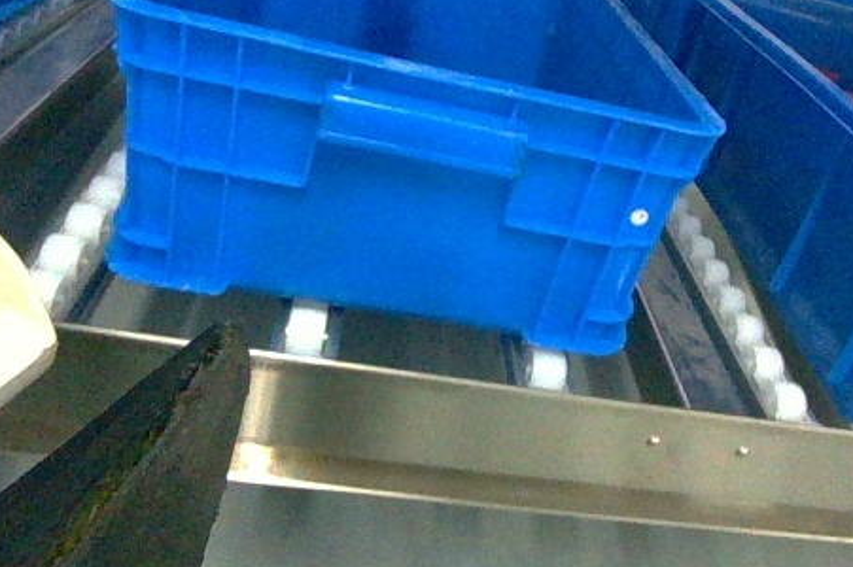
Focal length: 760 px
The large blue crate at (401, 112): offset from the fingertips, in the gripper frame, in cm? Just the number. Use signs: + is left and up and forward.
[+5.1, -8.1, +25.7]

